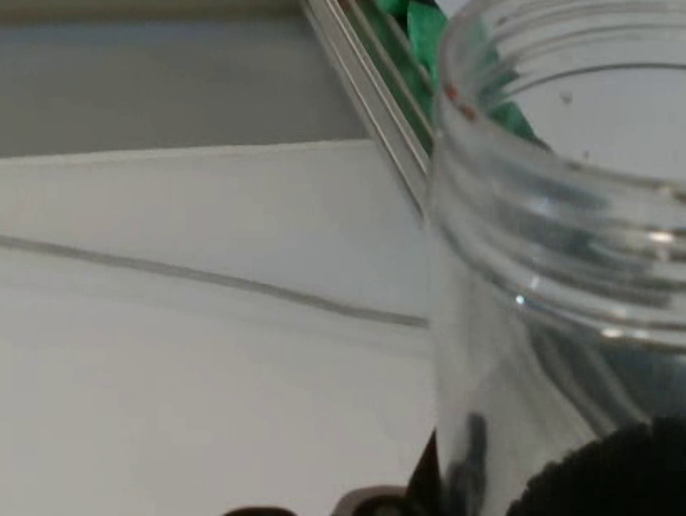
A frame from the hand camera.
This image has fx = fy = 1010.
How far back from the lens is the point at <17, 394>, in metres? 0.670
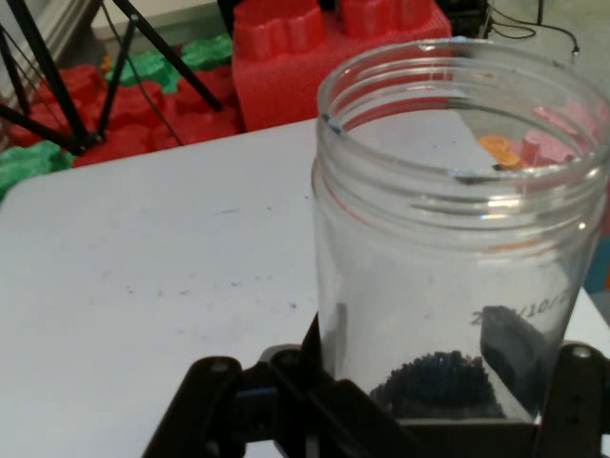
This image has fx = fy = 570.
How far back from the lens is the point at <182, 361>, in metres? 0.495
